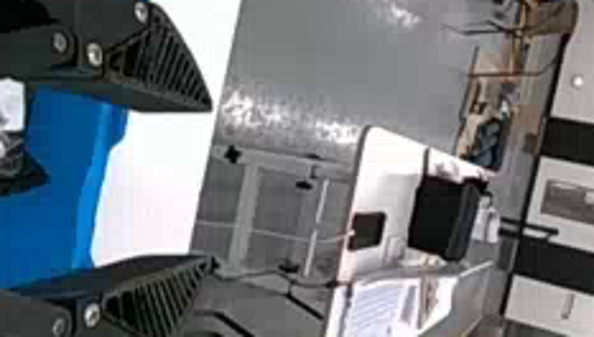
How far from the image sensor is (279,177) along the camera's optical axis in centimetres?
217.8

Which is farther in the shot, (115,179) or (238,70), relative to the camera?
(238,70)

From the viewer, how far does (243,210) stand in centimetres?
135.4

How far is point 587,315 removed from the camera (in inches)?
342.28

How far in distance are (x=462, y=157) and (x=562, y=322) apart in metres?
6.035

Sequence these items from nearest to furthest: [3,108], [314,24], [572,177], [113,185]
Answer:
[3,108], [113,185], [314,24], [572,177]

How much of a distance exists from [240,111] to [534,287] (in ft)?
28.963

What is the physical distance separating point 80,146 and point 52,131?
21 millimetres

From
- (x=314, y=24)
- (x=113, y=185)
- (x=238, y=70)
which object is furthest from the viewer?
(x=314, y=24)

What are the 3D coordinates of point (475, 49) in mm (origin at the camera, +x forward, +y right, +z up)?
(4285, 1430, 956)

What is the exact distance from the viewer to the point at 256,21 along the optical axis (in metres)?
1.880

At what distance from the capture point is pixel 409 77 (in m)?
3.181

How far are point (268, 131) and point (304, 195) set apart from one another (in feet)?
1.405

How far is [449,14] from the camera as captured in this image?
3.573 meters

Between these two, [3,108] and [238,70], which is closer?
[3,108]

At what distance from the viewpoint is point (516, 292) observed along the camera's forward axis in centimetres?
938.8

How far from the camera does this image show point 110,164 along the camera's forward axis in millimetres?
483

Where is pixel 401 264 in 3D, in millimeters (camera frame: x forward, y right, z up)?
(1420, 275, -251)

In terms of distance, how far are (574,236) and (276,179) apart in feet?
27.487

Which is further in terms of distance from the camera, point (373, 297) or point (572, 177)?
point (572, 177)

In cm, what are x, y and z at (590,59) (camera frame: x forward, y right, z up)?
(873.2, 495.5, 185.8)

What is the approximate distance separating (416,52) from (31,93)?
302.2cm

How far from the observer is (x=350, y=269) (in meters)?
1.135
